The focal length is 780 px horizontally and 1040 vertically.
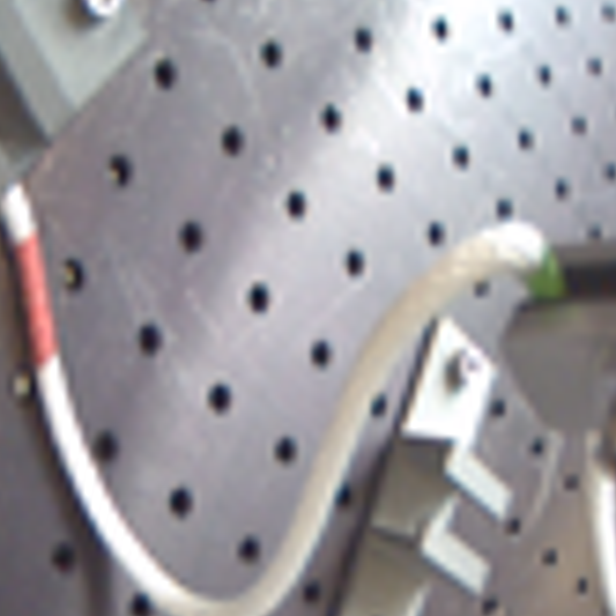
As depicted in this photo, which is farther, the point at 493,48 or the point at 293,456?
the point at 493,48

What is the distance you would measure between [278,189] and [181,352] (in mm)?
46

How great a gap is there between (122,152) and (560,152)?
0.173 metres

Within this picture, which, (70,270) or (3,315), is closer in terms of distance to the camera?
(3,315)

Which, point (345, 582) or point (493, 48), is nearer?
point (345, 582)

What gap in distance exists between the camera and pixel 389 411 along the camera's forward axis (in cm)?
24.5

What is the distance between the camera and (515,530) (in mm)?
278

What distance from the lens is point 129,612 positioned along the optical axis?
20.0 centimetres

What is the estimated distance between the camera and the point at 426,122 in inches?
10.04

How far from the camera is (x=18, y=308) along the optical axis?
185 mm

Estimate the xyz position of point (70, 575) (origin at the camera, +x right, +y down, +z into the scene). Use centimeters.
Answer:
(-6.2, 5.1, 19.1)

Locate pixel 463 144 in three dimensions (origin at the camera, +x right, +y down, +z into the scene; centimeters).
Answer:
(5.3, -4.3, 26.4)

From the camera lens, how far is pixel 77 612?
0.191 meters

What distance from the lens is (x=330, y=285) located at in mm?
234

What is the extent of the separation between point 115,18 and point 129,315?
0.058 m

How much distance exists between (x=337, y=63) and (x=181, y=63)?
0.170 ft

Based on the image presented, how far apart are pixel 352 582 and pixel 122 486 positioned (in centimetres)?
7.5

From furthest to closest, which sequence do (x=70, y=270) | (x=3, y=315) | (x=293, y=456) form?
1. (x=293, y=456)
2. (x=70, y=270)
3. (x=3, y=315)

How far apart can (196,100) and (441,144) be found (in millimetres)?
89

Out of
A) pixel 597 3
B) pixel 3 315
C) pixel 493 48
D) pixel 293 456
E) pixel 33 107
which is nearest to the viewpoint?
pixel 33 107

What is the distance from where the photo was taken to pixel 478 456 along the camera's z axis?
10.45 inches

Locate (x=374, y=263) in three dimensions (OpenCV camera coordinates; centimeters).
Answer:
(2.1, -1.0, 24.3)

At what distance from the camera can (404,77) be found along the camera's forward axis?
0.250 meters
